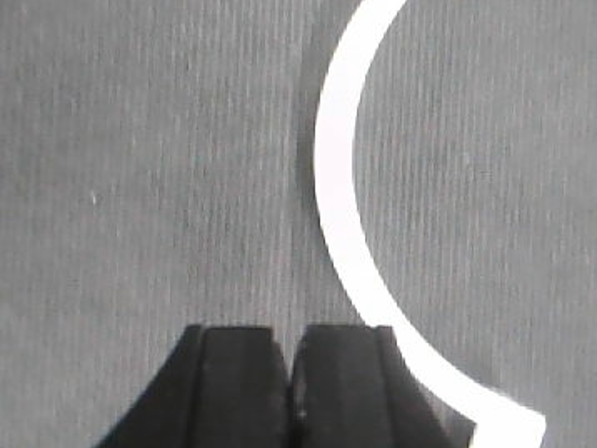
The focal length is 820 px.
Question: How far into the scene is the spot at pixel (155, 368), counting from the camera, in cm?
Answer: 23.8cm.

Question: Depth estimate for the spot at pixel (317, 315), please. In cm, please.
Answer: 24.5cm.

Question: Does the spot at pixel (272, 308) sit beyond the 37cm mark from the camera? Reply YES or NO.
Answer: NO.

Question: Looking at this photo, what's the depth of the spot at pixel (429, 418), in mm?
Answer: 91mm.

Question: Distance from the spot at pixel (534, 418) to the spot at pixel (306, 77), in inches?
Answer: 4.5in.

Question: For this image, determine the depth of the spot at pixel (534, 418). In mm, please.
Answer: 232mm.

